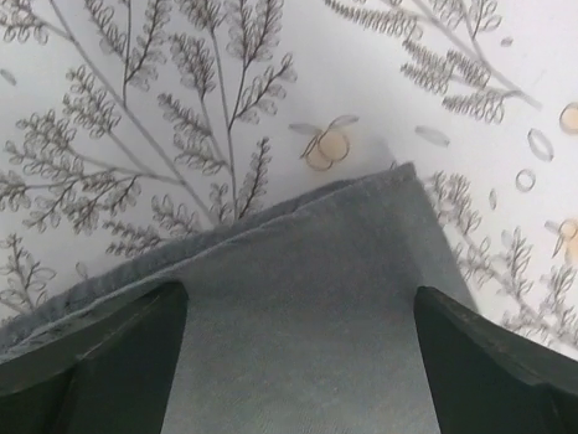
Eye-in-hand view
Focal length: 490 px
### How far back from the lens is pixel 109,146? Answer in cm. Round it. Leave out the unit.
14

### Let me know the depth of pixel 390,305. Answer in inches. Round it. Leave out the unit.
6

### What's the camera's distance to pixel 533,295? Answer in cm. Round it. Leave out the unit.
16

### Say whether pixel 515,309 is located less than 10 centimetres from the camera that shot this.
no

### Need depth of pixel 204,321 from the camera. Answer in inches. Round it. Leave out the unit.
6

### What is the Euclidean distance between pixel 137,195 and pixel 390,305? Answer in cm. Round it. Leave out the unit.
8

